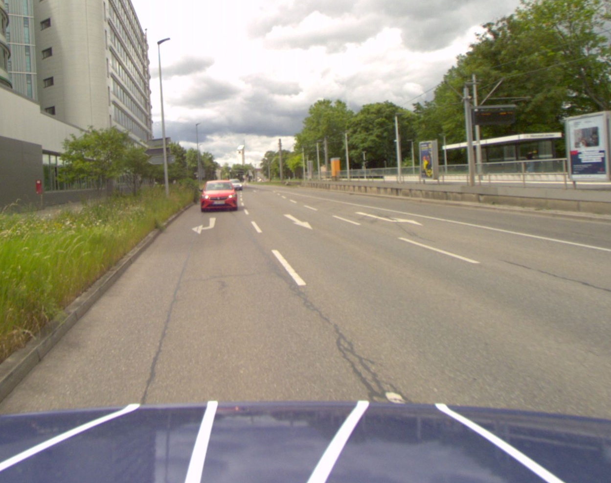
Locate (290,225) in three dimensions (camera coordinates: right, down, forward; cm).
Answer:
(-70, -60, 1612)

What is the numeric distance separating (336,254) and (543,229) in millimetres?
6908

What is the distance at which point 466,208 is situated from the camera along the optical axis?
65.7 feet

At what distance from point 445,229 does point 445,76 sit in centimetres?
5509

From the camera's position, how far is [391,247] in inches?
439

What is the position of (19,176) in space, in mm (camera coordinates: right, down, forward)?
(-13503, -2911, 18554)

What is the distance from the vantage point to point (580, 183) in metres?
14.6

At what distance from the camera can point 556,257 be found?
9.94m

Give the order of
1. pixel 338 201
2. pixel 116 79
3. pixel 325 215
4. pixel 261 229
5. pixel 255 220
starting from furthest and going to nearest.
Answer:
pixel 116 79 > pixel 338 201 > pixel 325 215 > pixel 255 220 > pixel 261 229

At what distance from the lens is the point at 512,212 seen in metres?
17.4

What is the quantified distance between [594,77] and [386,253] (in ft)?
169

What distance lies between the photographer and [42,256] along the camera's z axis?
5.20 meters

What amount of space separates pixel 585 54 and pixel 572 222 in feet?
121

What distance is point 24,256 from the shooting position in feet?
16.5

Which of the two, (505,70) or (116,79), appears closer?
(505,70)

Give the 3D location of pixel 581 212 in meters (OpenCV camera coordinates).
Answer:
(7.54, -0.96, 14.56)

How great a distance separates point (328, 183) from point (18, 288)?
39.0 meters

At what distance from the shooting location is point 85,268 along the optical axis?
5719mm

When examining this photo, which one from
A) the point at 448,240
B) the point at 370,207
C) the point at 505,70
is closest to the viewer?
the point at 448,240

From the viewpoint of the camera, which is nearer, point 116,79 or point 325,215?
point 325,215

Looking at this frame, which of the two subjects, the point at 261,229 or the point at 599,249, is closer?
the point at 599,249

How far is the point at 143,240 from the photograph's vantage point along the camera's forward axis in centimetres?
1021

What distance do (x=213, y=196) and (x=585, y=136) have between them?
43.1ft
